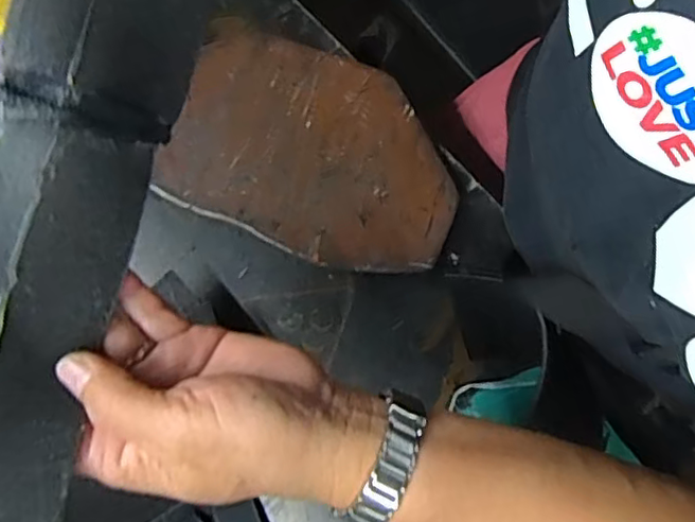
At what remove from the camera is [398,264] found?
1.619 ft

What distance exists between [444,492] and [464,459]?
0.056 ft

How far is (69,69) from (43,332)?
0.354ft

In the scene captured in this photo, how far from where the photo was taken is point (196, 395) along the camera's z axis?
0.26 metres

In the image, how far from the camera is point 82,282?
0.920ft

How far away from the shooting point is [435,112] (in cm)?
68.9

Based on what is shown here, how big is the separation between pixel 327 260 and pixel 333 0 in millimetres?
920

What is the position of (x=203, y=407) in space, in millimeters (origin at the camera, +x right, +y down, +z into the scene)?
(-54, 54, 261)

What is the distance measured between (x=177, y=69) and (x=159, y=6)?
0.098 feet

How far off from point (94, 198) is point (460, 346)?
1.049ft

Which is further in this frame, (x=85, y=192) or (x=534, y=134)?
(x=534, y=134)

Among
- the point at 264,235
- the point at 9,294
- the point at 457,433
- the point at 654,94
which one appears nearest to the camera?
the point at 654,94

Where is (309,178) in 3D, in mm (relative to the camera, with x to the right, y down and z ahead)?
(-30, -70, 513)

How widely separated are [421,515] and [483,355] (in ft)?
0.79

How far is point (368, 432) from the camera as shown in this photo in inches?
11.23

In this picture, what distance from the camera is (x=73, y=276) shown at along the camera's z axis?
0.911 ft

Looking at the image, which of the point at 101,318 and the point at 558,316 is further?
the point at 558,316

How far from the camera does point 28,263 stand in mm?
267

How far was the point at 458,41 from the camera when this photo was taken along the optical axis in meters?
0.76

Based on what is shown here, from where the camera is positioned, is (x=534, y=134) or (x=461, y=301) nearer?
(x=534, y=134)

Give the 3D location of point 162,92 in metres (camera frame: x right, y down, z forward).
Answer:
(-0.085, -0.079, 0.288)

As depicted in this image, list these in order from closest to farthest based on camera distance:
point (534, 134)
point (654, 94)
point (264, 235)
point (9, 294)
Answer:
point (654, 94)
point (9, 294)
point (534, 134)
point (264, 235)

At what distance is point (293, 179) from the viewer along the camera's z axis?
20.21 inches
